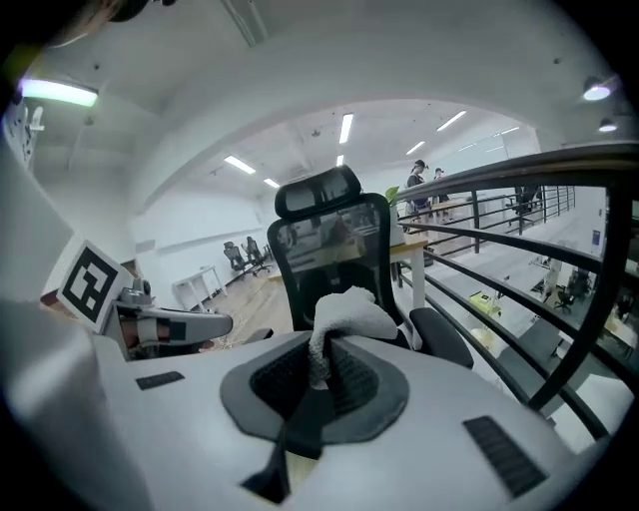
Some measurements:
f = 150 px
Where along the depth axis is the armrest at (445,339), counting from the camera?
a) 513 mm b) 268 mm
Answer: b
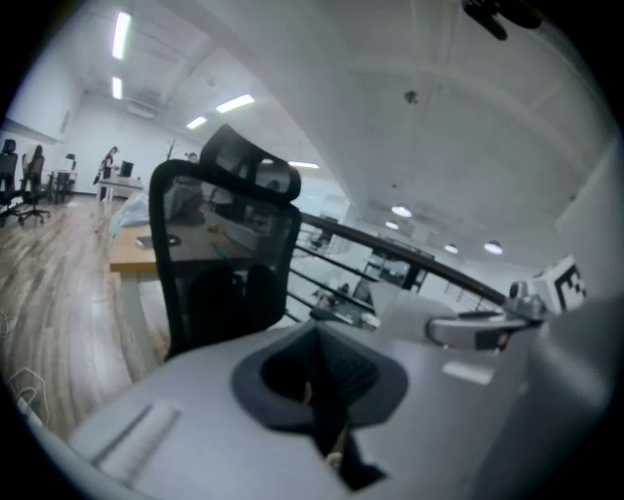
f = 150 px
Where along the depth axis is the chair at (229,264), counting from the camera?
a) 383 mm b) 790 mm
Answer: a
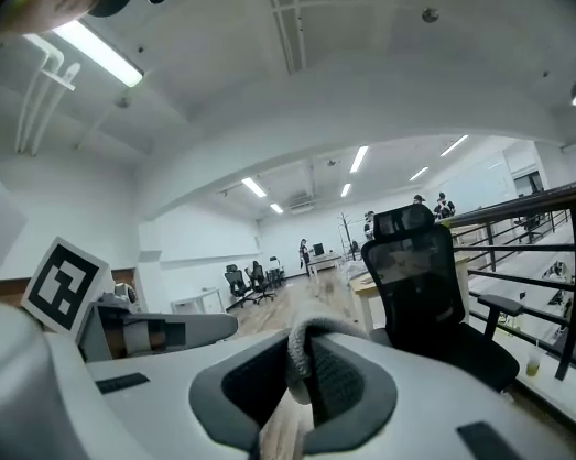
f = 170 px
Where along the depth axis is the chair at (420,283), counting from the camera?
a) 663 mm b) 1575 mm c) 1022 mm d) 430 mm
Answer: a
